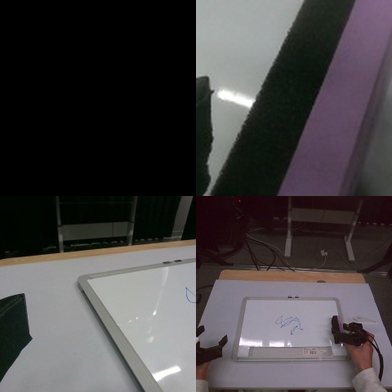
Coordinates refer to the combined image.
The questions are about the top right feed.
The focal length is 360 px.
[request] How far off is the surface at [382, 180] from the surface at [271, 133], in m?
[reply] 0.061 m
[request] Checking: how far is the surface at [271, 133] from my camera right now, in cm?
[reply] 9.0 cm
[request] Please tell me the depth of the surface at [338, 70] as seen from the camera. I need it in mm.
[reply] 98 mm
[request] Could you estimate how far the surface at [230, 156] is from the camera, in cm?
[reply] 8.8 cm
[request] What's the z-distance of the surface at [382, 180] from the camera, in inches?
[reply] 5.3 in
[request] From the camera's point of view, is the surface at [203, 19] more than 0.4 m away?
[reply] No
